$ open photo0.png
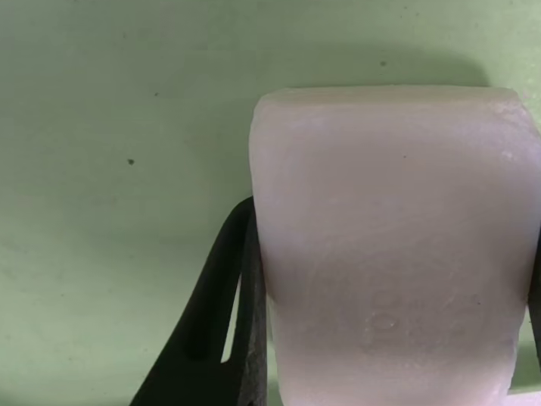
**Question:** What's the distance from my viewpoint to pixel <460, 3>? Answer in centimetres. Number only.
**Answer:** 10.1

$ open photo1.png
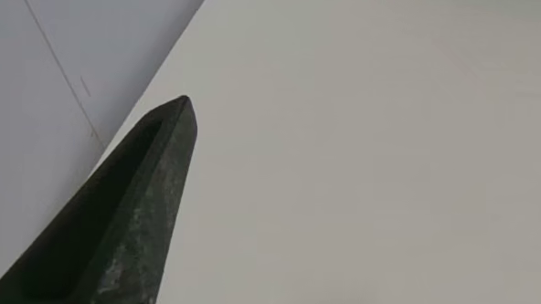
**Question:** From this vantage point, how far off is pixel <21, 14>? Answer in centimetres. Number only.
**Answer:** 35.1

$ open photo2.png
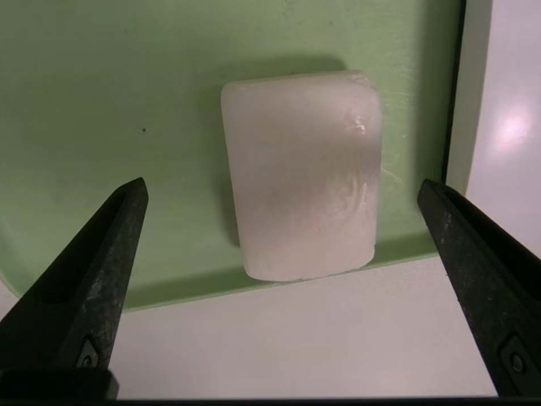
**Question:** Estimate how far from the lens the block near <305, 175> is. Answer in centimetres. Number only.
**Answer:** 14.3

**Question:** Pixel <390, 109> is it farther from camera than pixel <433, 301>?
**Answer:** no

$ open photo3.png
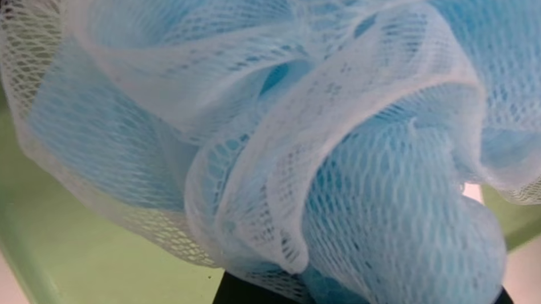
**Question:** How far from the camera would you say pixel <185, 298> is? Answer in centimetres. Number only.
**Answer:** 24.6

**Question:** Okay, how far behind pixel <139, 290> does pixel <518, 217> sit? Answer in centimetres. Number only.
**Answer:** 5.4

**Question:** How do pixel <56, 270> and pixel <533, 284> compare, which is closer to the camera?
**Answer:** pixel <56, 270>

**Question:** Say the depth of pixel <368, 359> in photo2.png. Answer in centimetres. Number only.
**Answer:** 23.1

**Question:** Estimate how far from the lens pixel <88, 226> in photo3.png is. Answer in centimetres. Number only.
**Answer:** 23.0

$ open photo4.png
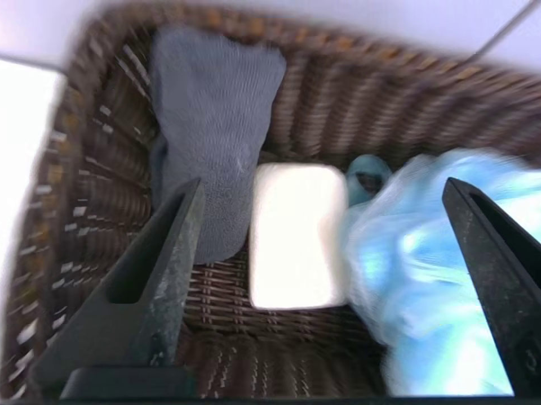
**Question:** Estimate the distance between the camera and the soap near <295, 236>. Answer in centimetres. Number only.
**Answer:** 24.8

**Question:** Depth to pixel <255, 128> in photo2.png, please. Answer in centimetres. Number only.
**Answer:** 13.3

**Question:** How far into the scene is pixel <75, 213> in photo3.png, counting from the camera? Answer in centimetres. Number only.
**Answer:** 22.8

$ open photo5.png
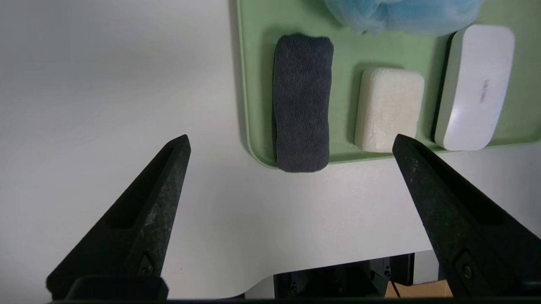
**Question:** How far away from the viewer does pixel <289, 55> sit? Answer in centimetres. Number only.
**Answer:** 23.8

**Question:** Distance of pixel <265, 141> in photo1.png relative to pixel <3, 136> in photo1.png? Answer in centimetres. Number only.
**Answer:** 14.8

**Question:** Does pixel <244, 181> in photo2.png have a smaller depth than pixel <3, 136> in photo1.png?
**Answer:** yes

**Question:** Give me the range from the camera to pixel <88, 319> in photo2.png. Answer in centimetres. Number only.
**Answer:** 7.5

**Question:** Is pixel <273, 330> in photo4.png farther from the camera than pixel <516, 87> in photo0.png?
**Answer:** yes

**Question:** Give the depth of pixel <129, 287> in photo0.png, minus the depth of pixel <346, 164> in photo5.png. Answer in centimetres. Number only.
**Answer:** -16.5

